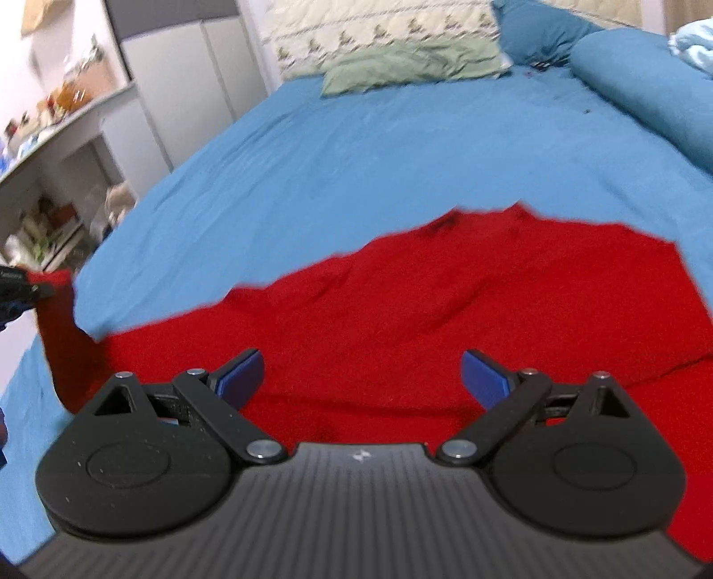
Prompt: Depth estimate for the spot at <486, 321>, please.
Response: 25.4cm

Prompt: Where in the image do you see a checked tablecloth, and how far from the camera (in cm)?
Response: not visible

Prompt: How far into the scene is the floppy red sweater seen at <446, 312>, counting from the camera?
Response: 27.2cm

